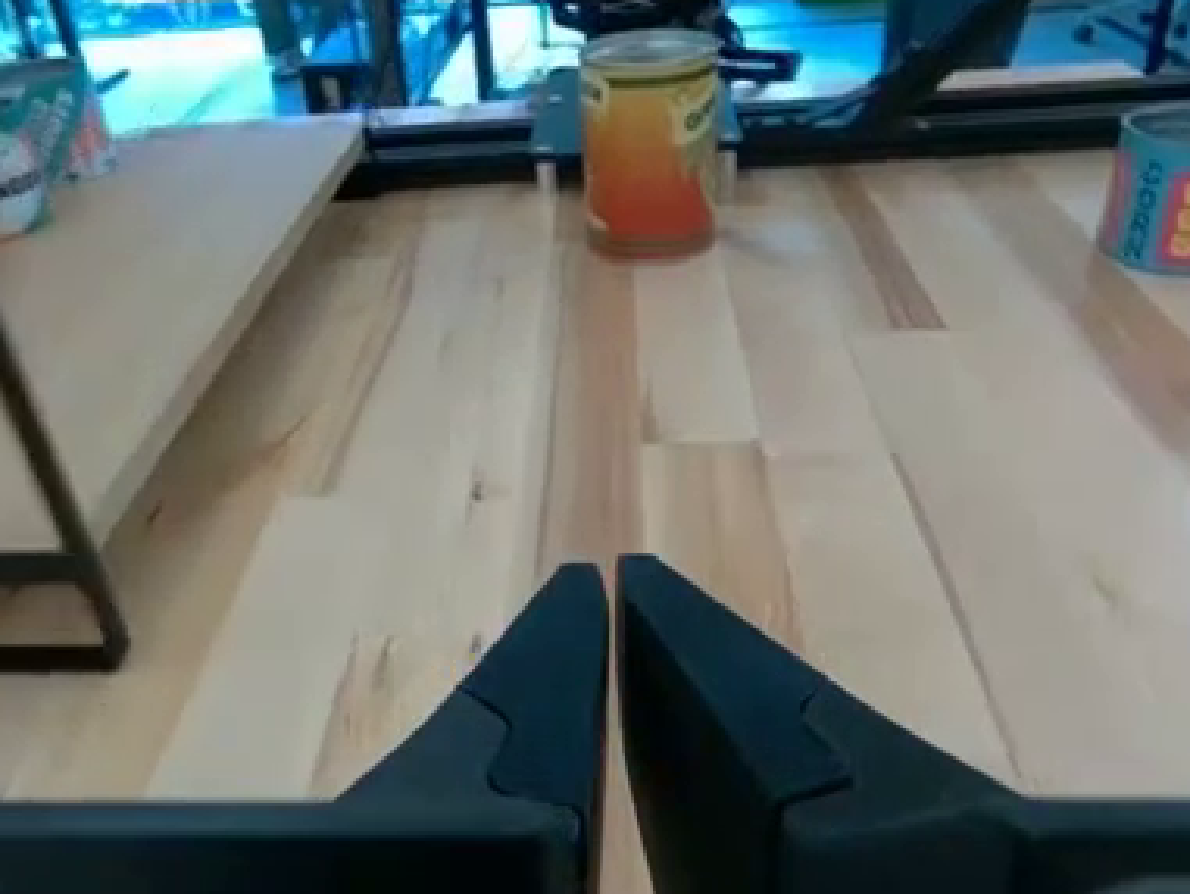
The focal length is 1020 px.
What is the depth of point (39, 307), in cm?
42.4
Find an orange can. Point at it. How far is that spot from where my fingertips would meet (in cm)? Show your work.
Where the fingertips would meet: at (603, 603), depth ≈ 11.0 cm
Orange can: at (648, 76), depth ≈ 46.5 cm
Forward = object depth - fingertip depth = 46.5 - 11.0 = 35.5 cm
Right of the fingertips ≈ 5.4 cm
Down from the fingertips ≈ -18.0 cm
Straight-line distance = √(forward² + right² + down²) = √(35.5² + 5.4² + (-18.0)²) = 40.2 cm
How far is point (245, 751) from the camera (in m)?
0.273
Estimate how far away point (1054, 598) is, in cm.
29.4
